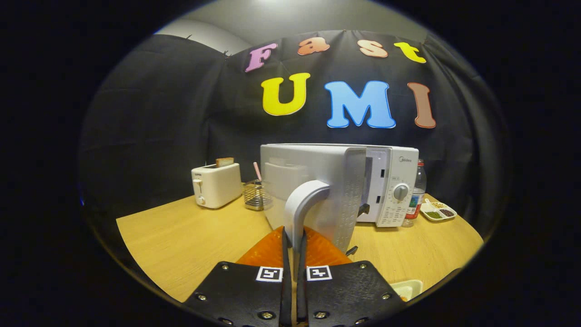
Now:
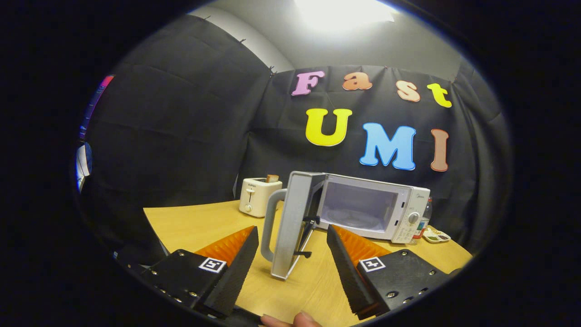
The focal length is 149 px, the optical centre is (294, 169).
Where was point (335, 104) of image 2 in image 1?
[291, 70]
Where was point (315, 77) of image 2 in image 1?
[268, 50]
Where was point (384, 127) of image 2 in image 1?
[349, 84]
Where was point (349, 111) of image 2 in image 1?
[307, 74]
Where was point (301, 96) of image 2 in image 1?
[255, 71]
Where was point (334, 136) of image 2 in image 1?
[294, 102]
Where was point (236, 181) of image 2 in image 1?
hidden
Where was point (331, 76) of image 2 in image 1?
[285, 46]
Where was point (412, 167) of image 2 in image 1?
[392, 124]
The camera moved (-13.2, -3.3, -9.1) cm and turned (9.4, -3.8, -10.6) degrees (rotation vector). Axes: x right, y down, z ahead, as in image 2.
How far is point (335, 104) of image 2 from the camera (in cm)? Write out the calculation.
Match in image 1: (291, 70)
Lens distortion: too large to triangulate
Depth ≈ 87.4 cm
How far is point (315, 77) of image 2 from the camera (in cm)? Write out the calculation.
Match in image 1: (268, 50)
Lens distortion: too large to triangulate
Depth ≈ 98.2 cm
